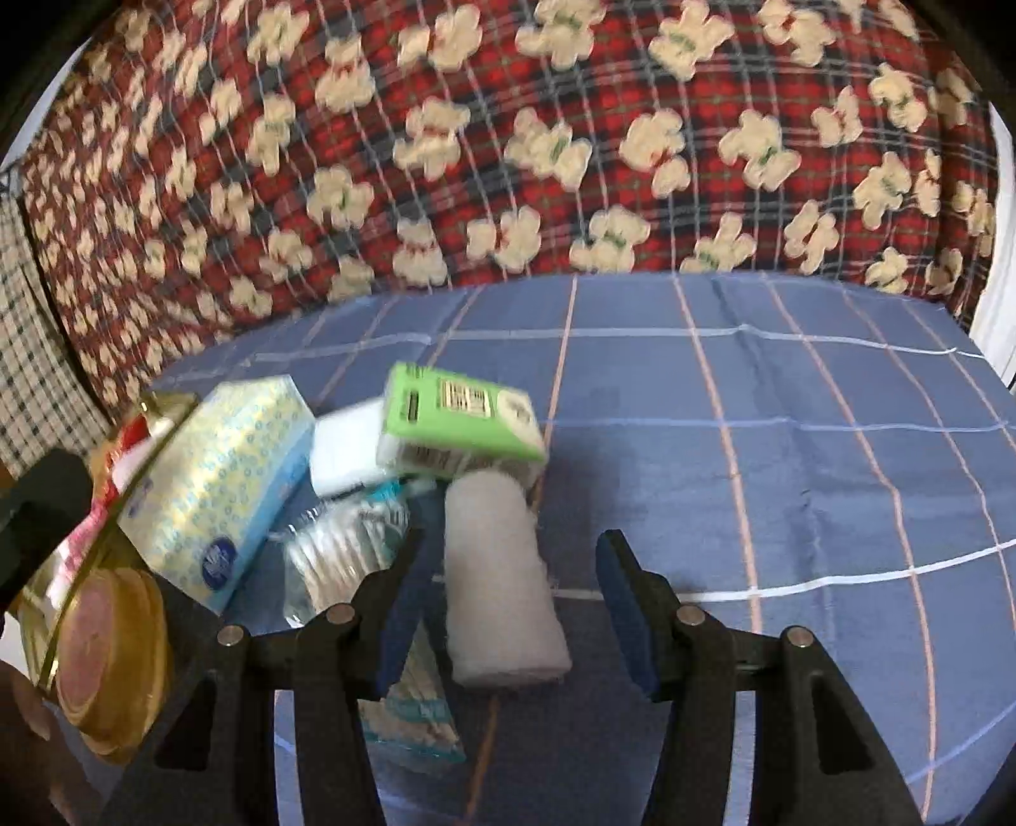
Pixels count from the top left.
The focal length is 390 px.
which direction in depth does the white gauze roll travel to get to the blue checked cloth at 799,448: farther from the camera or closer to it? Farther
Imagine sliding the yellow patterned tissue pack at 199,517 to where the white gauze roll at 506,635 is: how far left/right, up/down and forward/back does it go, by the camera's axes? 146 mm to the right; 20 mm down; 34 mm back
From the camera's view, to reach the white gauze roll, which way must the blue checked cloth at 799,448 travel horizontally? Left
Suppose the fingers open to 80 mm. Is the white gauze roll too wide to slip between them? No
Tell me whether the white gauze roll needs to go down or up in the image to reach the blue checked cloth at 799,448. Up
